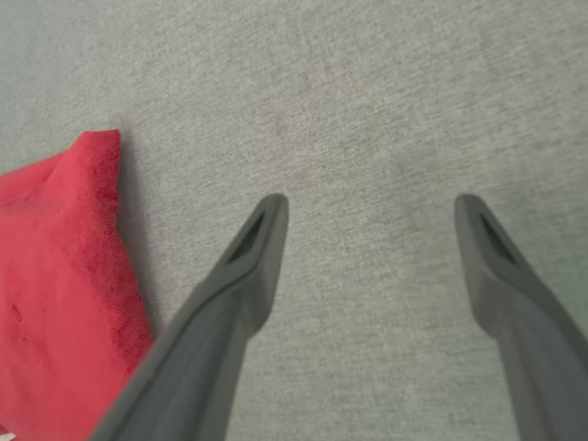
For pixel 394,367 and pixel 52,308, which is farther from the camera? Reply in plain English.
As for pixel 394,367 and pixel 52,308, the farther away is pixel 52,308.
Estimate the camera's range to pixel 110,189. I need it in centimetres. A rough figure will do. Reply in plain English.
The camera depth at pixel 110,189 is 22 centimetres.
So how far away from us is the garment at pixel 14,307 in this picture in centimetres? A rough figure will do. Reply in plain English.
The z-distance from the camera to the garment at pixel 14,307 is 24 centimetres.
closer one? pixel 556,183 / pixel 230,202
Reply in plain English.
In this photo, of pixel 556,183 and pixel 230,202, the one closer to the camera is pixel 556,183.
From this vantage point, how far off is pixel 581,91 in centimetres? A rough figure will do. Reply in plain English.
Judging by eye, pixel 581,91 is 11 centimetres from the camera.
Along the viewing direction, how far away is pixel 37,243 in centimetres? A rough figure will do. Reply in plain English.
The camera is separated from pixel 37,243 by 22 centimetres.
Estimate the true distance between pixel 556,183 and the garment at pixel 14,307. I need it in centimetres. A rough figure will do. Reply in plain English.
Straight-line distance, pixel 556,183 to the garment at pixel 14,307: 26 centimetres.
